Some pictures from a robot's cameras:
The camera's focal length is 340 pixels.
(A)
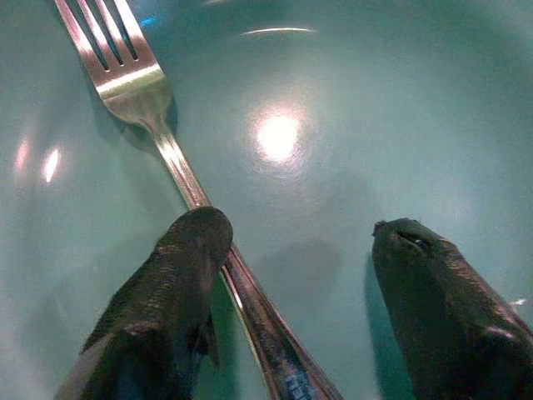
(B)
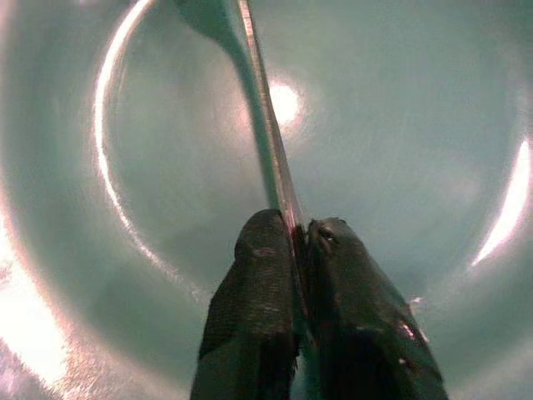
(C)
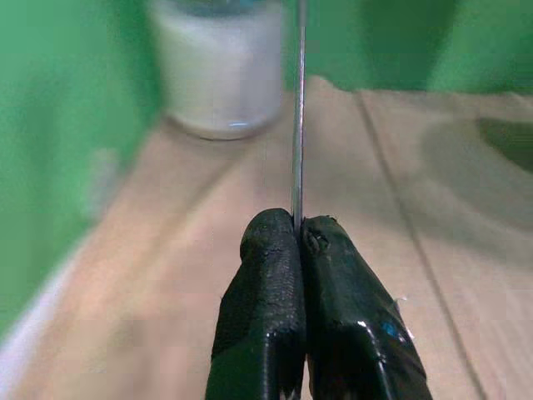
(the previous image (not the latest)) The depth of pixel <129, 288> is 10.3cm.
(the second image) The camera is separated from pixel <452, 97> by 11.4cm.
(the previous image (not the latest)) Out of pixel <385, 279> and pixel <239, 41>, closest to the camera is pixel <385, 279>.
